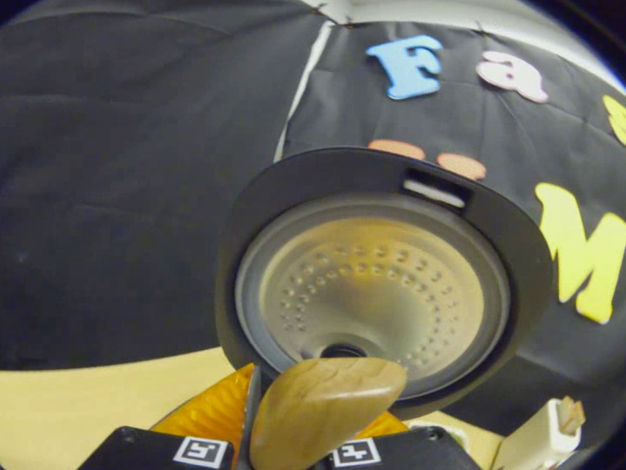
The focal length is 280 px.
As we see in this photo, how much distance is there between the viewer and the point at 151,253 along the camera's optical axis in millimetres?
720

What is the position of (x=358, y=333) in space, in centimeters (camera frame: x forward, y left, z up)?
(17.2, -3.2, -7.4)

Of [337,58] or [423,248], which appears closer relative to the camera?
[423,248]

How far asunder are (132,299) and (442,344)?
87.5 cm

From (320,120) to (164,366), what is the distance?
0.94 meters

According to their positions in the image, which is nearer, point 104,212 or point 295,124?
point 104,212

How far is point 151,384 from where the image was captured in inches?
17.24

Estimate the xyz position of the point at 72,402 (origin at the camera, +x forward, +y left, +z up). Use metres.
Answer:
(0.255, 0.437, -0.343)

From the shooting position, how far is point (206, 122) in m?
0.75

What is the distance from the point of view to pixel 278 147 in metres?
0.83

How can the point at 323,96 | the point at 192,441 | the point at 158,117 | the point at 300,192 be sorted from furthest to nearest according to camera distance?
1. the point at 323,96
2. the point at 158,117
3. the point at 300,192
4. the point at 192,441

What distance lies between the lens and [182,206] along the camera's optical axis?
72.9cm

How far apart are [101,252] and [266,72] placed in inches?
34.26

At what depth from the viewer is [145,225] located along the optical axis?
72.5cm

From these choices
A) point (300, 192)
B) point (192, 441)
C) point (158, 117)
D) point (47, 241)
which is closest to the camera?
point (192, 441)

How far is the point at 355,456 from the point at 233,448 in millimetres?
40

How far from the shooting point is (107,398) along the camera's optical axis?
32.4cm

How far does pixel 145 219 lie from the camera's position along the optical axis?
0.73m

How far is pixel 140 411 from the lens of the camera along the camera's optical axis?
1.090ft

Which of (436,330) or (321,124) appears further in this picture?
(321,124)

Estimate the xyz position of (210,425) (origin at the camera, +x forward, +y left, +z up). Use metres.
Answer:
(0.074, 0.036, -0.081)

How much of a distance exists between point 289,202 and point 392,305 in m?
0.09

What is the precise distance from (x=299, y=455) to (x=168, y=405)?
21.41 inches
